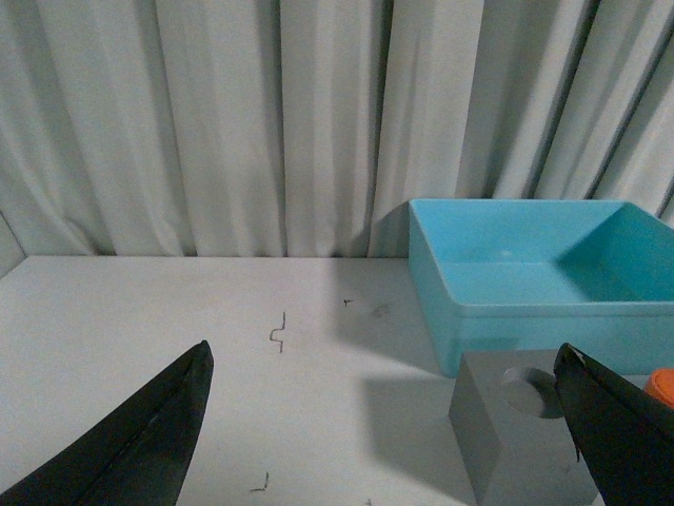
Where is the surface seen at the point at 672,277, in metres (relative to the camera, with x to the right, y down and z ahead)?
(0.406, 0.023, 0.504)

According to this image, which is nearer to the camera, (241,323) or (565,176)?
(241,323)

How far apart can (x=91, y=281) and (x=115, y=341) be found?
143 mm

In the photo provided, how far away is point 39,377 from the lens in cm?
43.8

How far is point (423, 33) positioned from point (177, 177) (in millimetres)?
356

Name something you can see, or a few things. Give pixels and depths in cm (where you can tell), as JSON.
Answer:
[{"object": "blue box", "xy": [537, 306]}, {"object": "round-recess cube", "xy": [522, 439], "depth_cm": 28.3}]

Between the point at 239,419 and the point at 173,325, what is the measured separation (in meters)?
0.170

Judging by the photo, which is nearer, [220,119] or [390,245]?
[220,119]

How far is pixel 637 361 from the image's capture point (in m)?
0.427

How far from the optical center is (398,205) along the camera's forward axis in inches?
22.86

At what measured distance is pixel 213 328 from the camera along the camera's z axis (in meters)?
0.506

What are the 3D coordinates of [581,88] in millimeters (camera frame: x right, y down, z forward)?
(298, -208, 506)

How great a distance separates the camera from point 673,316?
388 mm

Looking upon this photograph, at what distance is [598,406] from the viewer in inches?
3.32

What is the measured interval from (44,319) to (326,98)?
438 mm

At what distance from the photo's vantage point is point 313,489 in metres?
0.339

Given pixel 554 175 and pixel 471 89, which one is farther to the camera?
pixel 554 175

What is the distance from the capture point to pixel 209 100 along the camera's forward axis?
0.493 metres
